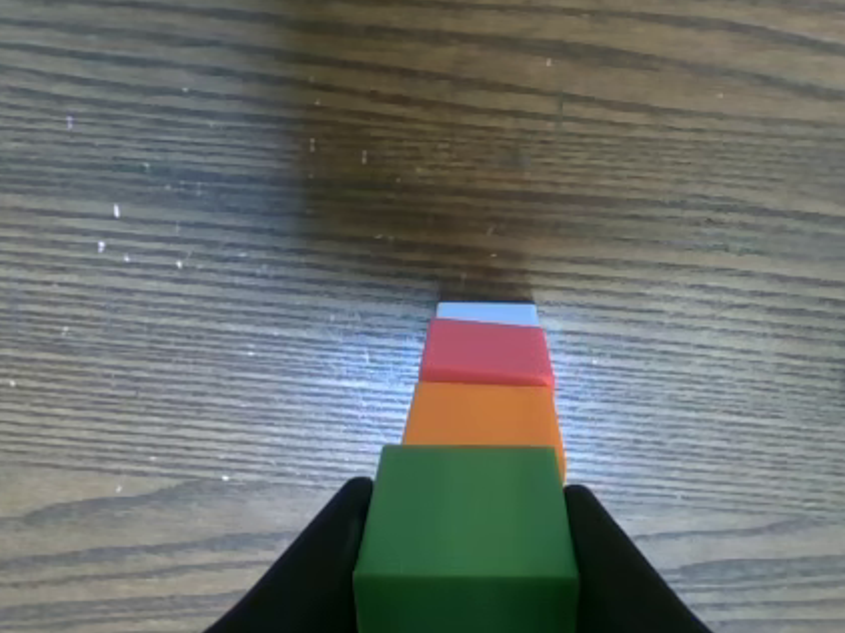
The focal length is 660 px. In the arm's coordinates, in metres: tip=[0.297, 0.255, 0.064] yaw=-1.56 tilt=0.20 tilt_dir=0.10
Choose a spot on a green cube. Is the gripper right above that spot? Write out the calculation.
Green cube: at (463, 567)
Where the gripper would land: (465, 516)
Error right in the picture ≈ 0.000 m
Error up in the picture ≈ 0.008 m (measured in the arm's xy plane; from this camera angle, the point appears below the landing spot)
Picture right, in the arm's axes = (cos(yaw), sin(yaw)) = (cos(-1.56), sin(-1.56)) = (0.011, -1.000)
Picture up, in the arm's axes = (-sin(yaw), cos(yaw)) = (1.000, 0.011)
Move = error right * picture right + error up * picture up = 0.000 * (0.011, -1.000) + 0.008 * (1.000, 0.011) = (0.008, 0.000) m
New position = tip + move = (0.297, 0.255) + (0.008, 0.000) = (0.305, 0.255) m
Distance to move = sqrt(0.008^2 + 0.000^2) = 0.008 m
Lined up (within 0.02 m)? 0.008 < 0.02, so yes
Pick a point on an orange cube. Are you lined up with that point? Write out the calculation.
Orange cube: at (463, 415)
Where the gripper would land: (465, 516)
Error right in the picture ≈ -0.001 m
Error up in the picture ≈ 0.010 m
Picture right, in the arm's axes = (cos(yaw), sin(yaw)) = (cos(-1.56), sin(-1.56)) = (0.011, -1.000)
Picture up, in the arm's axes = (-sin(yaw), cos(yaw)) = (1.000, 0.011)
Move = error right * picture right + error up * picture up = -0.001 * (0.011, -1.000) + 0.010 * (1.000, 0.011) = (0.010, 0.001) m
New position = tip + move = (0.297, 0.255) + (0.010, 0.001) = (0.307, 0.256) m
Distance to move = sqrt(0.010^2 + 0.001^2) = 0.010 m
Lined up (within 0.02 m)? 0.010 < 0.02, so yes
